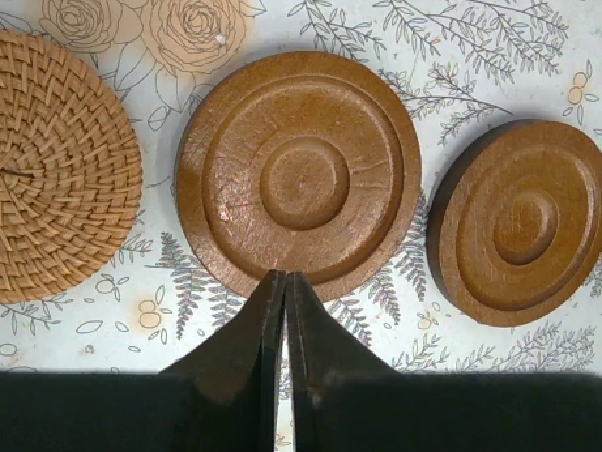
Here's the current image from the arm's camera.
The spot at 554,409 has a depth from the camera of 3.4 cm.
Of the spot at 161,12 and the spot at 26,387, the one with the larger depth is the spot at 161,12.
The estimated depth of the spot at 217,213 from the camera is 20.6 cm.
